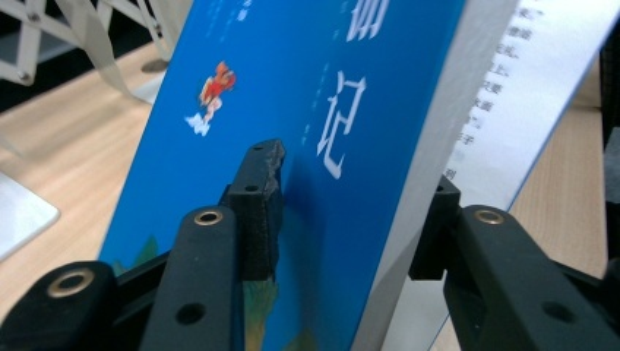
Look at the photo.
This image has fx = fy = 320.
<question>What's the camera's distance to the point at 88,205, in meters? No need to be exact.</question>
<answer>I'd estimate 0.26 meters.</answer>
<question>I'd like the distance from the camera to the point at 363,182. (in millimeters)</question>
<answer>Estimated at 77 millimeters.</answer>
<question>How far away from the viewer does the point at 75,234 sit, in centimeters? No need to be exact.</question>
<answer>Estimated at 24 centimeters.</answer>
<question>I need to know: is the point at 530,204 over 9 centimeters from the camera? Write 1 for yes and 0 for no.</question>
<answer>1</answer>
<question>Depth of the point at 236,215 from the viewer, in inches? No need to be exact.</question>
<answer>3 inches.</answer>
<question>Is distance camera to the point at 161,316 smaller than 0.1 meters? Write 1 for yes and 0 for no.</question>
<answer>1</answer>
